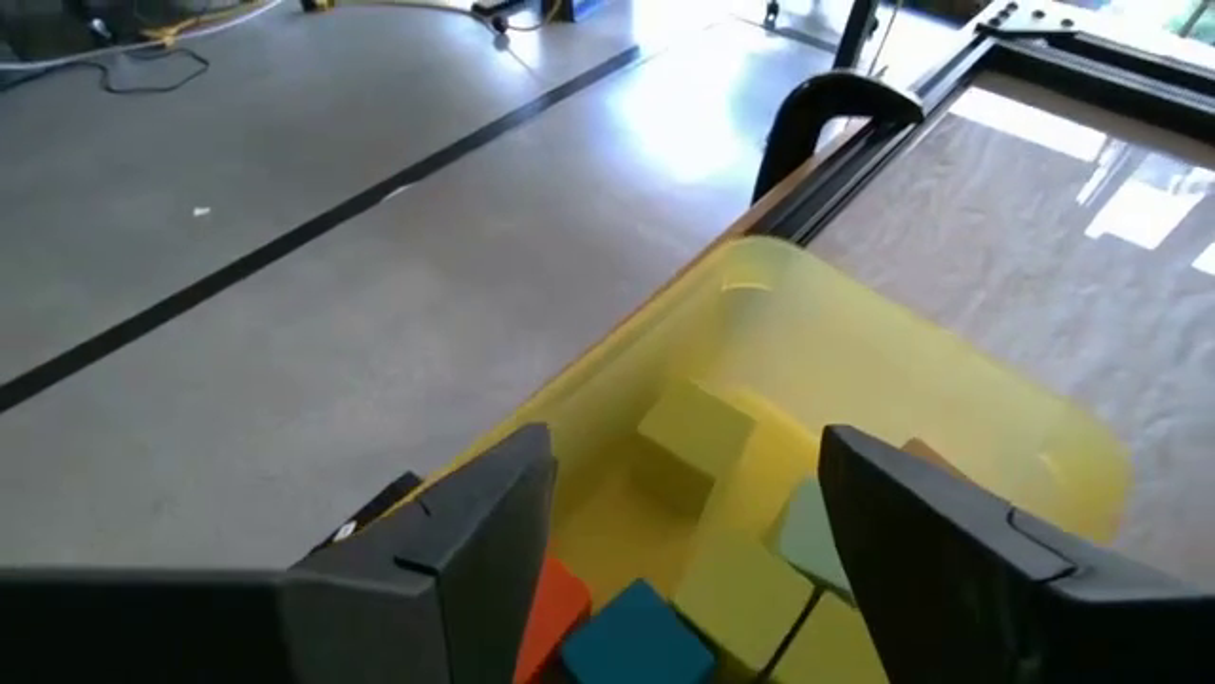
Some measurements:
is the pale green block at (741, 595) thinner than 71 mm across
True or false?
True.
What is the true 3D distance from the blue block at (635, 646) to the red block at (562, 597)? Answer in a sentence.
The real-world distance between the blue block at (635, 646) and the red block at (562, 597) is approximately 23 mm.
